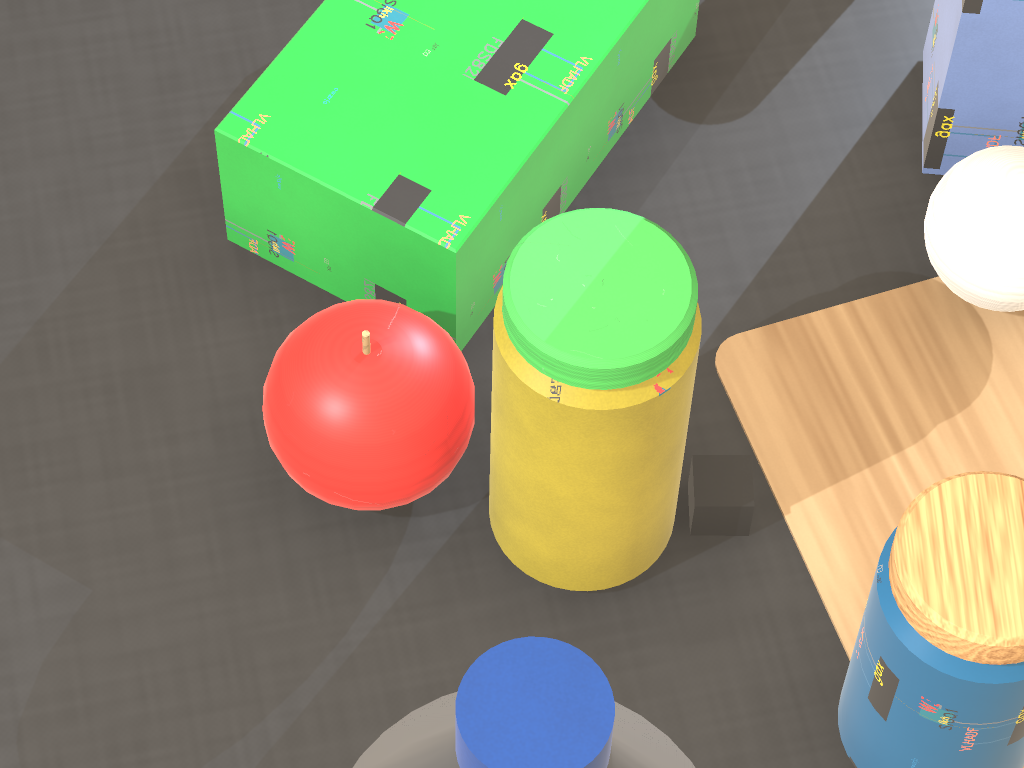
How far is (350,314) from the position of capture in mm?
845

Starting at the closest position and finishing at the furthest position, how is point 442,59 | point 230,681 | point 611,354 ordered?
1. point 611,354
2. point 230,681
3. point 442,59

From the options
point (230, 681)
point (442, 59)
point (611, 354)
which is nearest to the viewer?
point (611, 354)

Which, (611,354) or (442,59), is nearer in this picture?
(611,354)

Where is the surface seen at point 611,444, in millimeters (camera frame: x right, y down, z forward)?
(29, 18, 778)

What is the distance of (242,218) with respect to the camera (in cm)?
91.5

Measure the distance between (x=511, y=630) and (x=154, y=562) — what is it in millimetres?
119

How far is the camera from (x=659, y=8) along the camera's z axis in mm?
929

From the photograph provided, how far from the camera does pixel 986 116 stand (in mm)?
922

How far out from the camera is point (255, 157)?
0.88 m

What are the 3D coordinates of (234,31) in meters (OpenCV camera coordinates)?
(-0.103, -0.131, 0.984)

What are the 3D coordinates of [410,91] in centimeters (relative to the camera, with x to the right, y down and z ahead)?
(-3.4, -9.8, 88.9)

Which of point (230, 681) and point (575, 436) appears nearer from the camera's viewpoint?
point (575, 436)

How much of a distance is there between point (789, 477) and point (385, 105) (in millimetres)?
184

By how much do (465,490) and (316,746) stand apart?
10.4 centimetres

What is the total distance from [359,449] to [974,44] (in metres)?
0.25

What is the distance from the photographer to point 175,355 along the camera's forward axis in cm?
90.7

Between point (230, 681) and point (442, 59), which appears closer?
point (230, 681)

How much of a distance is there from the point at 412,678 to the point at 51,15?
306mm

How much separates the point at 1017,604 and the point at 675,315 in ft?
0.41

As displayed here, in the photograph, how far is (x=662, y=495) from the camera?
0.82 meters

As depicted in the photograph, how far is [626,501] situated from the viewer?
809mm

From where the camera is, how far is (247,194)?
2.954 feet
